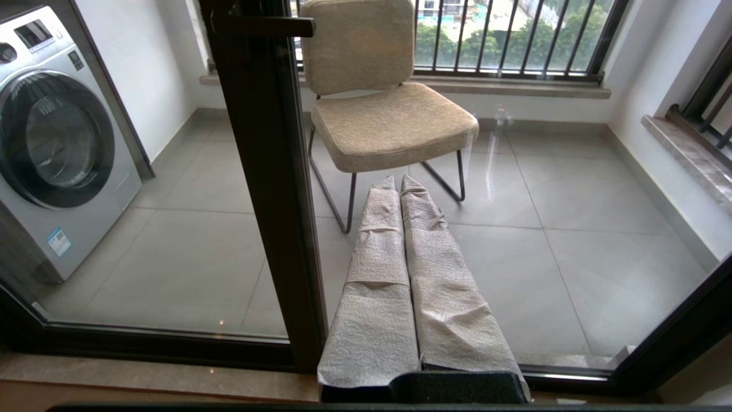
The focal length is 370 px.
(1) The surface at column 60, row 95 is how far from the camera?
A: 4.0 ft
B: 5.8 ft
Solution: A: 4.0 ft
(2) The surface at column 392, row 41 is how far from the camera?
A: 5.1 ft
B: 21.7 ft
C: 10.5 ft
Solution: A: 5.1 ft
(3) The surface at column 286, row 75 is how far from the camera?
A: 2.2 ft
B: 1.6 ft
C: 1.1 ft
Solution: B: 1.6 ft
(4) The surface at column 613, row 156 is how far from the camera?
A: 9.6 ft
B: 23.1 ft
C: 14.9 ft
D: 6.2 ft
Solution: D: 6.2 ft
(5) The surface at column 452, row 111 is how far from the camera?
A: 4.8 ft
B: 7.3 ft
Solution: A: 4.8 ft
(6) The surface at column 429, row 179 is how far from the camera?
A: 2.5 ft
B: 3.8 ft
C: 5.8 ft
D: 8.7 ft
Solution: C: 5.8 ft
(7) camera to the surface at column 600, row 206 distance pls
A: 2.9 ft
B: 5.4 ft
Solution: B: 5.4 ft
(8) If you stretched a string from the surface at column 429, row 179 straight to the surface at column 392, row 41, how long would it be?
A: 2.0 ft
B: 1.0 ft
Solution: A: 2.0 ft
